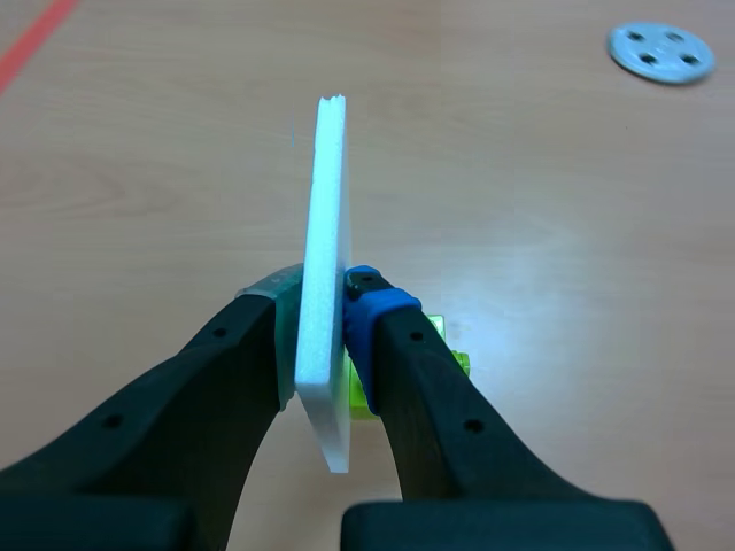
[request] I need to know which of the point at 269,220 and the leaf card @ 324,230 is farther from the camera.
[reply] the point at 269,220
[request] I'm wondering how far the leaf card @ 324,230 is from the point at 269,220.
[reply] 162mm
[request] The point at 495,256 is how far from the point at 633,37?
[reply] 249mm
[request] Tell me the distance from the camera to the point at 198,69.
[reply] 324mm
